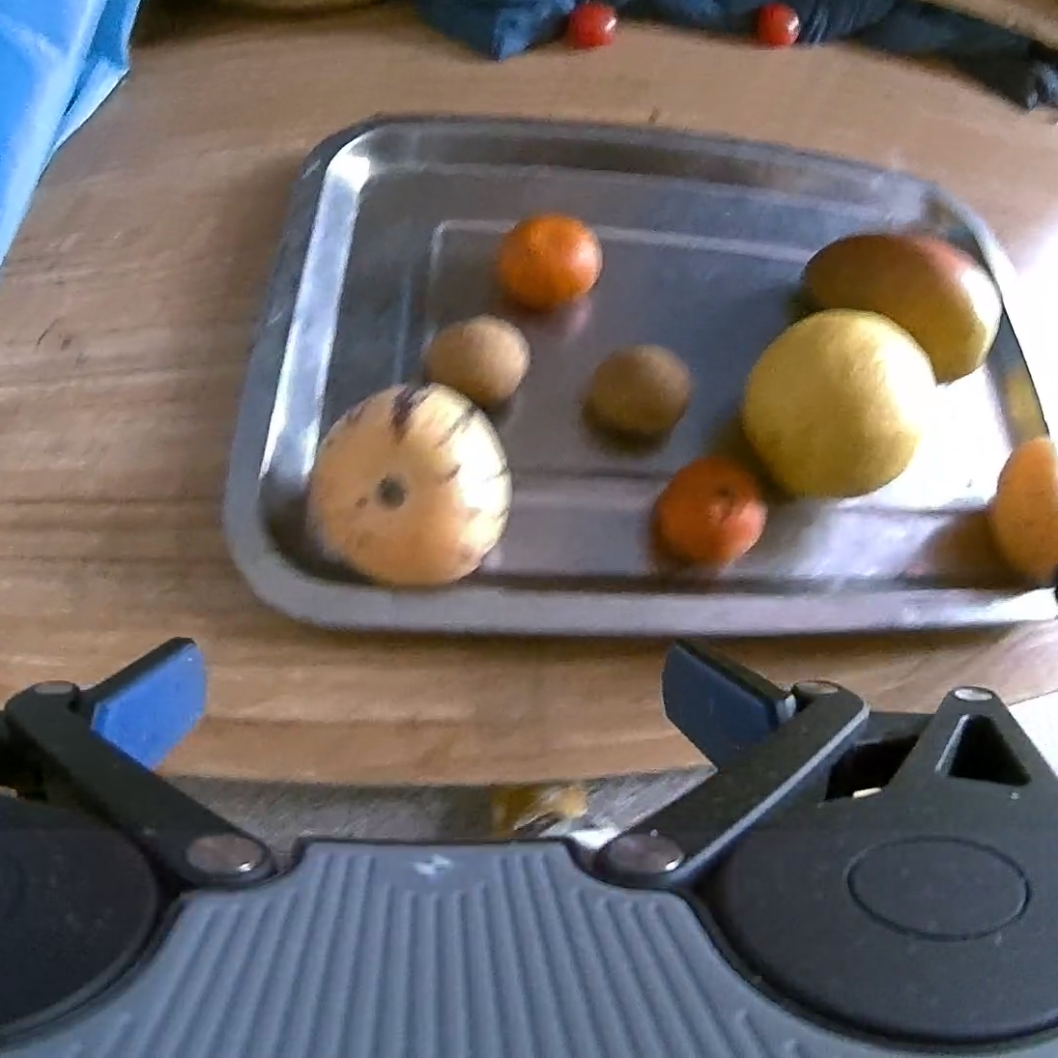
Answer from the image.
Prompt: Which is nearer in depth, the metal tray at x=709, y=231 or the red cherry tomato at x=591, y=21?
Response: The metal tray.

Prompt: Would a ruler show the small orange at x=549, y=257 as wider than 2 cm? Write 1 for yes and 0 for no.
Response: 1

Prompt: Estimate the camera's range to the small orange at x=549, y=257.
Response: The camera is 22.7 cm from the small orange at x=549, y=257.

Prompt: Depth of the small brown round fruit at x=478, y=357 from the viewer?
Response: Depth: 21.4 cm.

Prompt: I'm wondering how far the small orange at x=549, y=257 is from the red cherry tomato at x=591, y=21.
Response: My estimate is 18.2 cm.

